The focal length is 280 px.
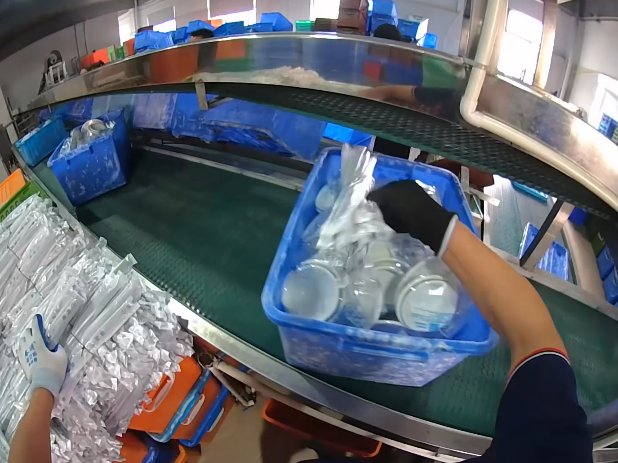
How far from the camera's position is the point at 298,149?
3.809 feet

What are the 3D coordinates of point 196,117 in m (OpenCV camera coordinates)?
(-0.554, -0.568, 1.197)

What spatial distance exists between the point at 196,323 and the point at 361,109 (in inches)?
25.92

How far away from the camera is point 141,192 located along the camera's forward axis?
3.641 ft

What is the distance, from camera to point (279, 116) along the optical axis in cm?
93.6

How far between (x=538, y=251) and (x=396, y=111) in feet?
2.329

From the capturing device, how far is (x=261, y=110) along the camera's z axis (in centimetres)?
90.8

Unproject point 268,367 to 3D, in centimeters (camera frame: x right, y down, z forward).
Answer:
(-8.8, 29.6, 54.4)

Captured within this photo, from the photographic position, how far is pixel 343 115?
1.735 feet

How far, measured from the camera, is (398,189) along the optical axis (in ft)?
1.369

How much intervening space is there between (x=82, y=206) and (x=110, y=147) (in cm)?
36.6

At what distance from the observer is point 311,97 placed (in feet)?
1.953

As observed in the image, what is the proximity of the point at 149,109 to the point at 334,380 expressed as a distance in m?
1.571

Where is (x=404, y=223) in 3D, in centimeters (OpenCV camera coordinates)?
(14.1, -1.3, 39.4)

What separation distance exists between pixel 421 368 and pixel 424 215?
0.280m

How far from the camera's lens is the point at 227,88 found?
0.600 metres

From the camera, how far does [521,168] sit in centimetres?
41.7
